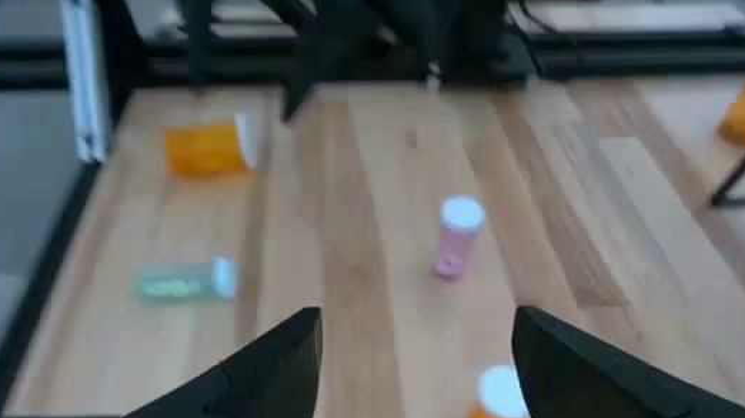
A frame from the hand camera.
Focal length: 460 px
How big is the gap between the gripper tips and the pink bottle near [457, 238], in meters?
0.195 m
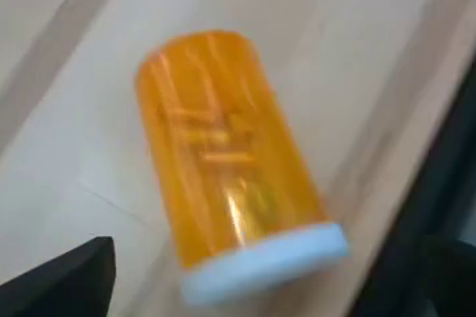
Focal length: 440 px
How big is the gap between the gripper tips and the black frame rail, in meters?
0.068 m
